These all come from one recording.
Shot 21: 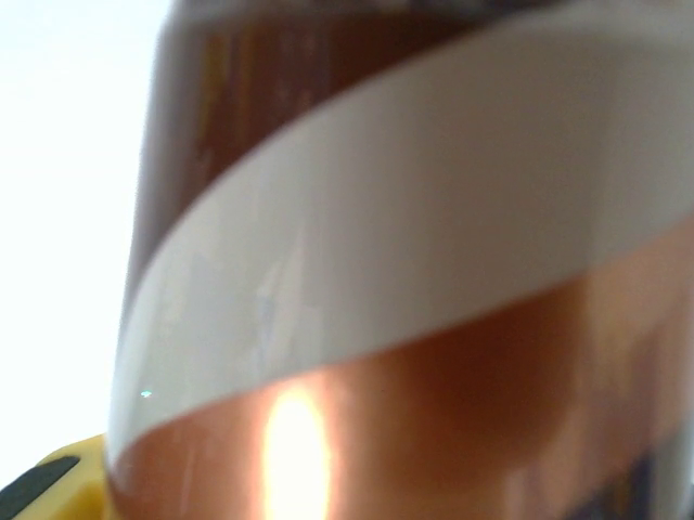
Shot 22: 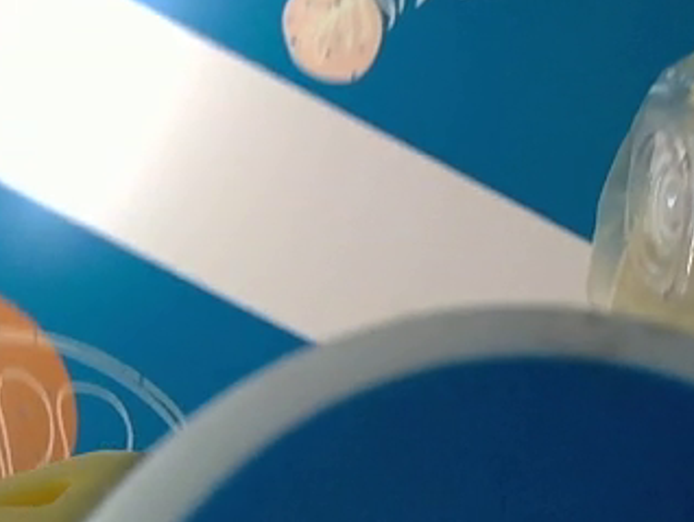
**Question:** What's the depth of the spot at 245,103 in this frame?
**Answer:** 428 mm.

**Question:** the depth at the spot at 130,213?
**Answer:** 462 mm.

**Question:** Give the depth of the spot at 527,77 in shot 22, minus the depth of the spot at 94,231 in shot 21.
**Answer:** 282 mm.

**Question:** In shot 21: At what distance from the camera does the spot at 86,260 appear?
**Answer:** 122 mm.

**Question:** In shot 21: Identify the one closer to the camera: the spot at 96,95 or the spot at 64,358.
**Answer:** The spot at 96,95.

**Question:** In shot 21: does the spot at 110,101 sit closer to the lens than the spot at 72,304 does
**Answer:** Yes.

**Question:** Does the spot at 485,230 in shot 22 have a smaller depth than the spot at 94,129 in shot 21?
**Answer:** No.

